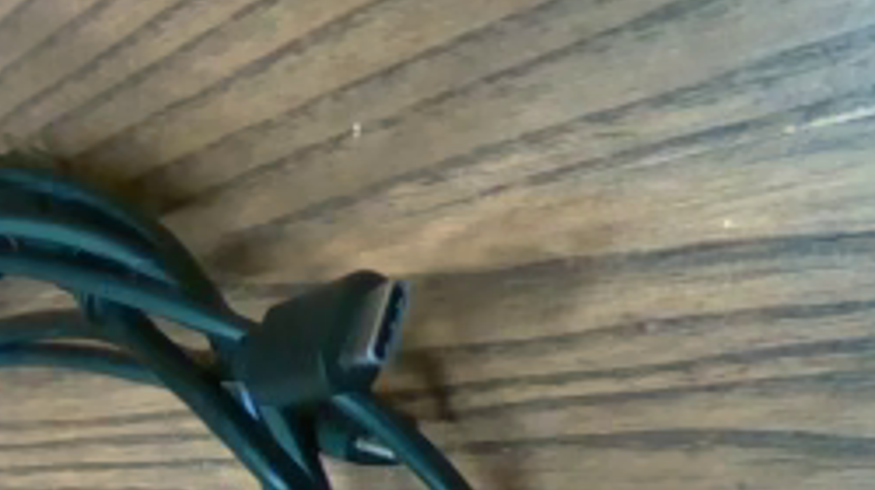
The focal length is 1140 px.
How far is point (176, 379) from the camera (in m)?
0.16
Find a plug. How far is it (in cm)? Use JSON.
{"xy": [316, 348], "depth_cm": 13.2}
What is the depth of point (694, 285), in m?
0.13
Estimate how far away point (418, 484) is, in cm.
15.9
